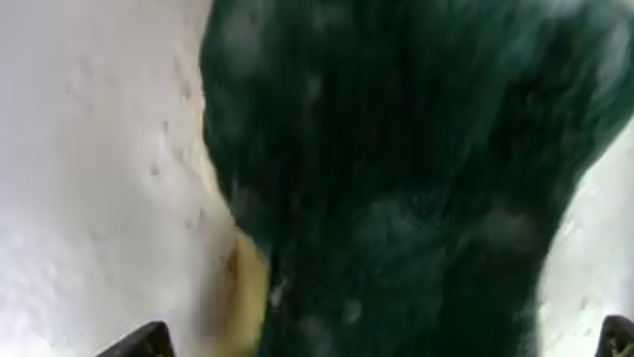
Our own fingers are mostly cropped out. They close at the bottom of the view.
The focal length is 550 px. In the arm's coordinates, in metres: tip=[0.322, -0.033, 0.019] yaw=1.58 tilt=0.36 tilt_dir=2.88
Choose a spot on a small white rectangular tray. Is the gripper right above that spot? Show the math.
Small white rectangular tray: at (0, 155)
Where the gripper would land: (377, 316)
Error right in the image ~ -0.068 m
Error up in the image ~ 0.033 m
Image right, in the arm's axes = (cos(yaw), sin(yaw)) = (cos(1.58), sin(1.58)) = (-0.009, 1.000)
Image up, in the arm's axes = (-sin(yaw), cos(yaw)) = (-1.000, -0.009)
Move = error right * image right + error up * image up = -0.068 * (-0.009, 1.000) + 0.033 * (-1.000, -0.009) = (-0.032, -0.068) m
New position = tip + move = (0.322, -0.033) + (-0.032, -0.068) = (0.290, -0.101) m
Distance to move = sqrt((-0.032)**2 + (-0.068)**2) = 0.075 m
Lined up (within 0.02 m)? 0.075 >= 0.02, so no
